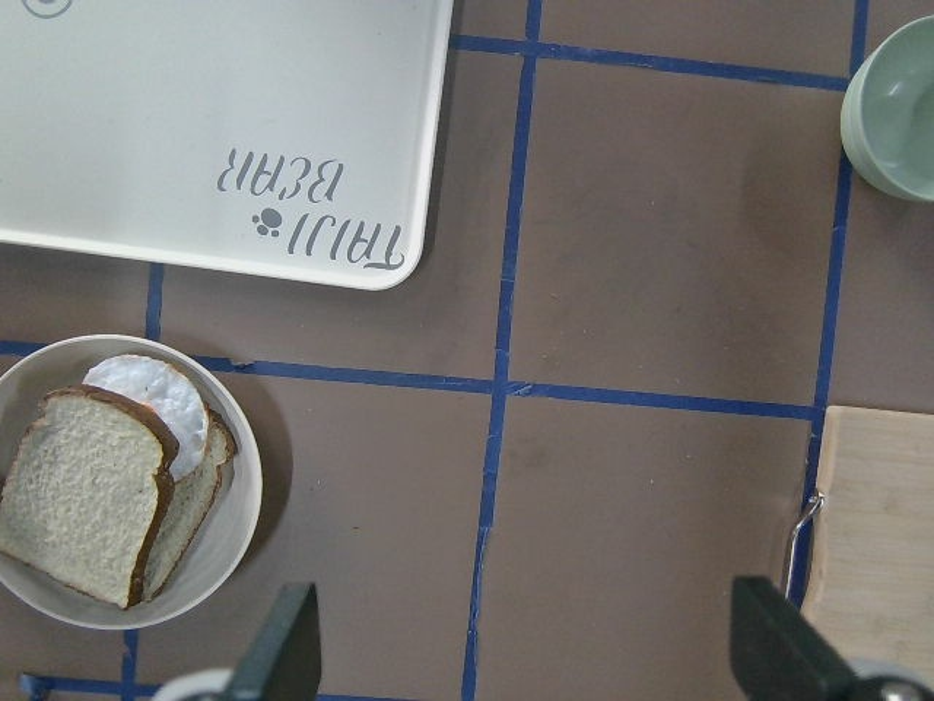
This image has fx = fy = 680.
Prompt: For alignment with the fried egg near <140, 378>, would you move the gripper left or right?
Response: Left.

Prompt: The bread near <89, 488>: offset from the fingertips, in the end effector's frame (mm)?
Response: 257 millimetres left; 61 millimetres down; 270 millimetres forward.

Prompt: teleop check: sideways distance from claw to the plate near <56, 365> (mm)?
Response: 291 millimetres left.

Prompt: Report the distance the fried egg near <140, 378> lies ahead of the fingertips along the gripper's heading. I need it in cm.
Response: 29.1 centimetres.

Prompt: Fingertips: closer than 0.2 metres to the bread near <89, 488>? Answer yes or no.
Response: No.

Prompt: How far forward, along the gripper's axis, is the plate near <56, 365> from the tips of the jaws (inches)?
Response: 11.7 inches.

